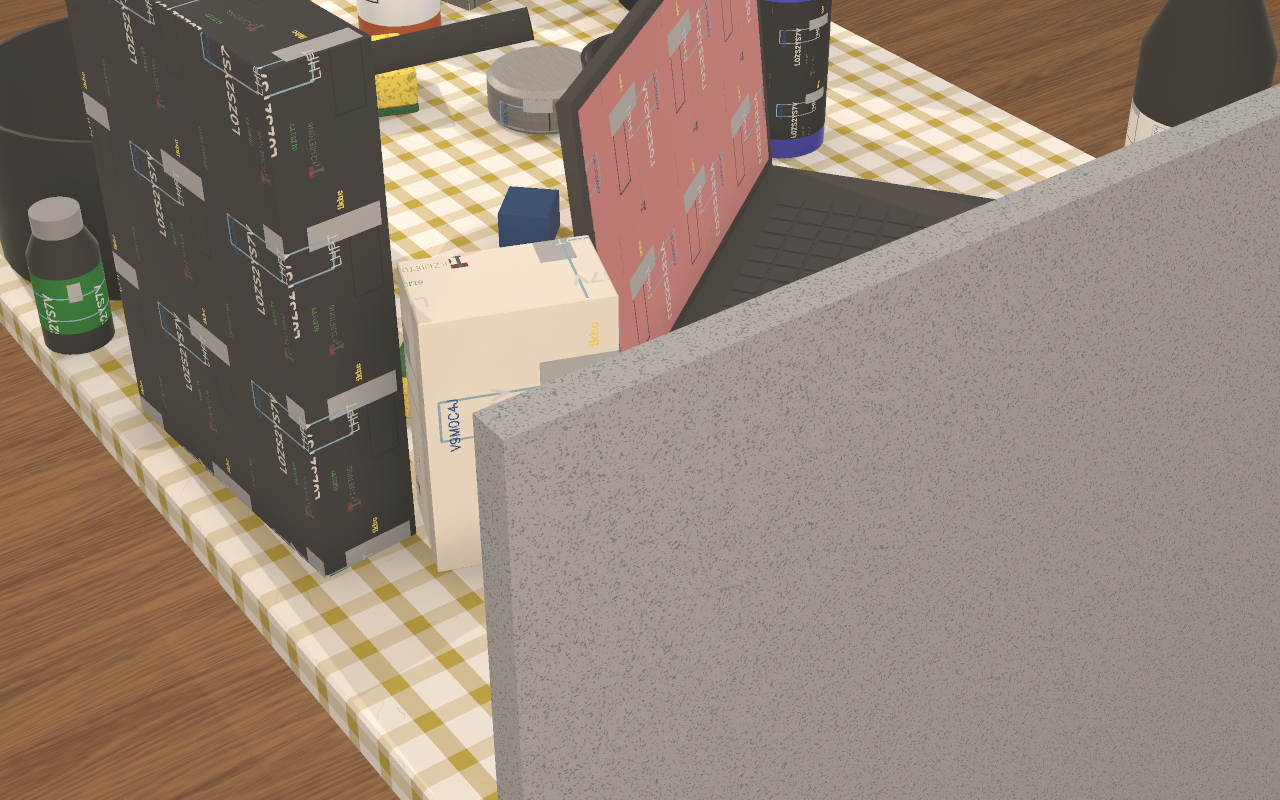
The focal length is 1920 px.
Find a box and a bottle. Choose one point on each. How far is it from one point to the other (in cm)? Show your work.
Box: pixel (256, 255), depth ≈ 91.9 cm
Bottle: pixel (67, 278), depth ≈ 115.1 cm
Gap across the image ≈ 16.0 cm
Depth gap = 115.1 − 91.9 = 23.2 cm
Total distance = √(gap across the image² + depth gap²) = √(16.0² + 23.2²) = 28.2 cm
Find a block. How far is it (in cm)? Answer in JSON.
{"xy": [528, 216], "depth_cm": 126.3}
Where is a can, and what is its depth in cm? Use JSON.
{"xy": [531, 87], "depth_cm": 140.1}
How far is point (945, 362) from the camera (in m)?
0.791
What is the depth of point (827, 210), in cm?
129.8
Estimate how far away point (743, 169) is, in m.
1.285
